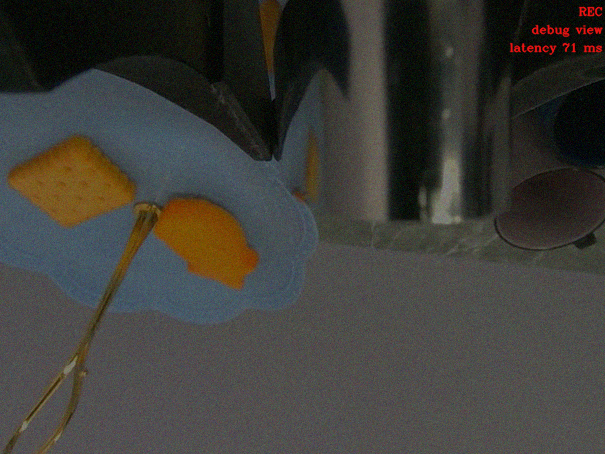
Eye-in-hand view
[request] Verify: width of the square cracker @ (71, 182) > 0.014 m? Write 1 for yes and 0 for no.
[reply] 1
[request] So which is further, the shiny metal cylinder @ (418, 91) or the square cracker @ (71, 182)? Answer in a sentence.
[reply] That would be the square cracker.
